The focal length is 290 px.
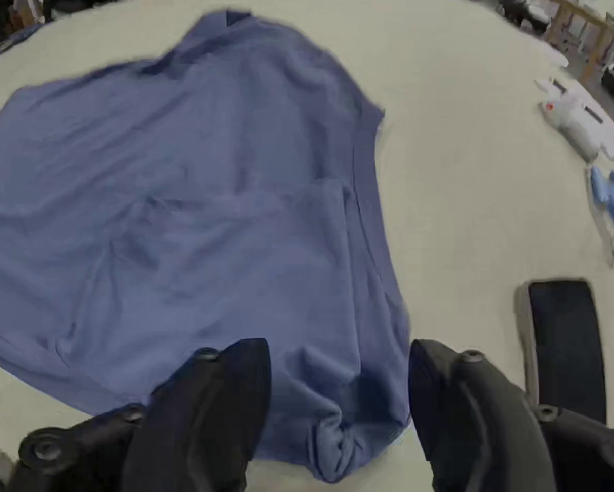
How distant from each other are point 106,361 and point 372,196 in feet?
0.75

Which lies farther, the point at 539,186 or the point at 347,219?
the point at 539,186

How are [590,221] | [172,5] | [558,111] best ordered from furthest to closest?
[172,5]
[558,111]
[590,221]

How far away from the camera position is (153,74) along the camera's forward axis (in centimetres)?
32.1

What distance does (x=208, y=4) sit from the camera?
19.69 inches

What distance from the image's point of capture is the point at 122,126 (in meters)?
0.27

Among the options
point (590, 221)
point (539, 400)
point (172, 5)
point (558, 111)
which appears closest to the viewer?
point (539, 400)

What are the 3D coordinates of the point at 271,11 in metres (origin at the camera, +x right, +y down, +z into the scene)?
(-0.085, -0.458, 0.451)

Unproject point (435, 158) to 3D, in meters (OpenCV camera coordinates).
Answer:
(0.122, -0.082, 0.250)

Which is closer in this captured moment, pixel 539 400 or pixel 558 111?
pixel 539 400

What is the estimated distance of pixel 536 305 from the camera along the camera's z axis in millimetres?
164

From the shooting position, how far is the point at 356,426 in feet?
0.49

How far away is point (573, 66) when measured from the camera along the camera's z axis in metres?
1.96

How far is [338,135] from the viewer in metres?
0.24

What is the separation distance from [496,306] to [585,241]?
0.14m

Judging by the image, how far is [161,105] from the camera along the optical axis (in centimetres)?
28.9

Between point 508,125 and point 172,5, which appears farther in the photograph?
point 172,5

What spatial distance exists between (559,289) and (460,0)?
1.02 m

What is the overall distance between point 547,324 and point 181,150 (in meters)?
0.34

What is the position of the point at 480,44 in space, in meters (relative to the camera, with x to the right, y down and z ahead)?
(0.347, -0.404, 0.421)

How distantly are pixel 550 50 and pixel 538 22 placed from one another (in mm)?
2879

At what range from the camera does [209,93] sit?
0.954ft

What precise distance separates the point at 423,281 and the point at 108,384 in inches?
9.01
